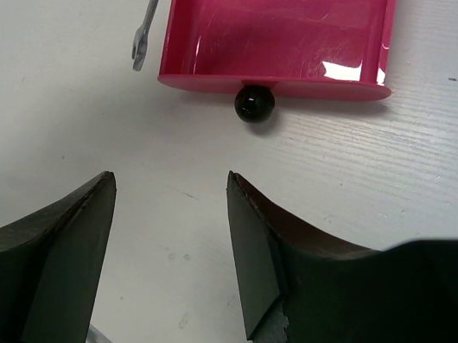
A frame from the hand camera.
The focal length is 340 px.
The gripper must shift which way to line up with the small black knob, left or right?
right
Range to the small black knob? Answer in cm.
25.0 cm
